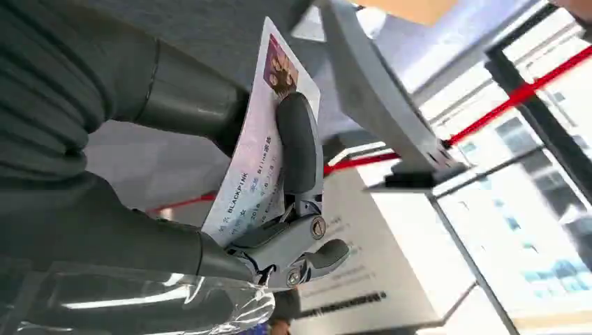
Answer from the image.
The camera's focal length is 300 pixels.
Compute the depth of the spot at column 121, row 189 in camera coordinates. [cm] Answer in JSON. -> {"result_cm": 211.2}
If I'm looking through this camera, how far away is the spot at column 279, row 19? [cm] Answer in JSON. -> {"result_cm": 139.9}
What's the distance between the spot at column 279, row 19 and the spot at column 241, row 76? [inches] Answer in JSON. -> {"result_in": 15.5}
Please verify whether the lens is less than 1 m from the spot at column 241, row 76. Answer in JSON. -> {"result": false}
